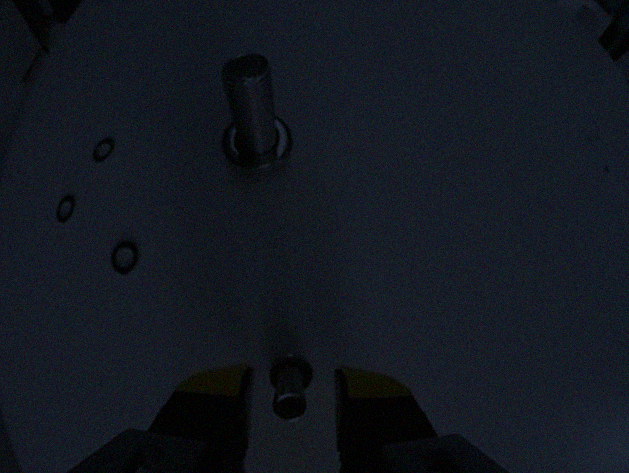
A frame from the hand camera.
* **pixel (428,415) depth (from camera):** 12.3cm.
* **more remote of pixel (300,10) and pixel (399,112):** Pixel (300,10).
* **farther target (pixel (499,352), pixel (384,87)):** Pixel (384,87).
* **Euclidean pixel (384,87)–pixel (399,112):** 2.3cm.
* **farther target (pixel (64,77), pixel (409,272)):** Pixel (64,77).
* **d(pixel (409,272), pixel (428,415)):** 7.5cm.
